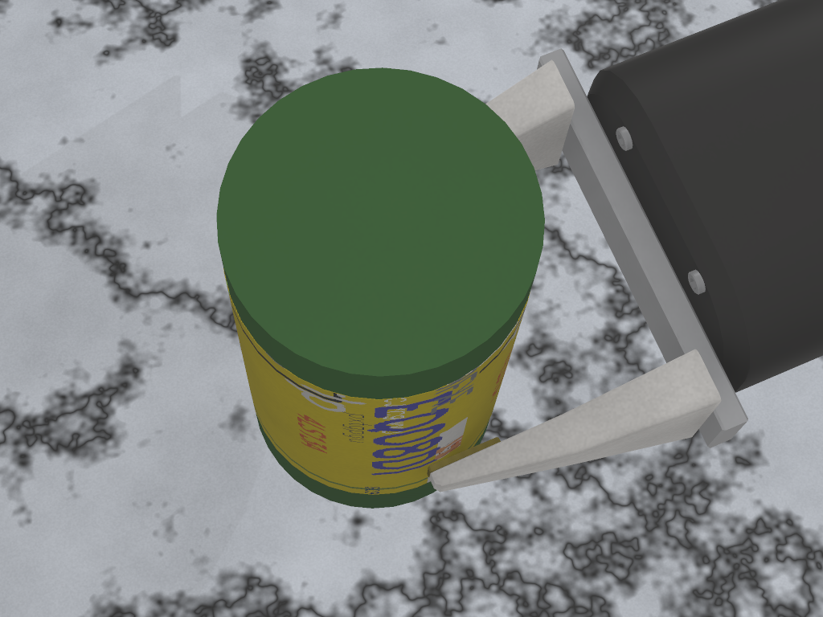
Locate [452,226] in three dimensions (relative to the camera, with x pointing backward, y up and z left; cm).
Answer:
(-29.0, 1.4, -0.7)

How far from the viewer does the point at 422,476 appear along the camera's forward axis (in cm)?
36.7

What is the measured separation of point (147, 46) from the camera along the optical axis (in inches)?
26.16

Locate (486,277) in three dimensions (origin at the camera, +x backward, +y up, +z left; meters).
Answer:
(-0.288, 0.005, -0.012)

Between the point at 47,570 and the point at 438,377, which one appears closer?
the point at 438,377

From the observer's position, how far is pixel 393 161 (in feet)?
0.962

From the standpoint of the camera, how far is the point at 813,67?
0.362 m

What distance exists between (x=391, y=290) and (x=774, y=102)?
113 mm

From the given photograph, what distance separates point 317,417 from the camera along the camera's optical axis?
31.8 cm

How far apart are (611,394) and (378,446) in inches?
2.14

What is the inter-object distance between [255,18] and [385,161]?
39.3 centimetres

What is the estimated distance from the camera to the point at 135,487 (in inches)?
22.17

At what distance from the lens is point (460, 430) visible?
34.2 centimetres

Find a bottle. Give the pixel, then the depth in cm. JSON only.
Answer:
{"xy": [377, 275], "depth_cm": 28.7}

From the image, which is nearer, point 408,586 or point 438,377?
point 438,377

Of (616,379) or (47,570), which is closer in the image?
(47,570)

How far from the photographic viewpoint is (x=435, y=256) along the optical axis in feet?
0.946
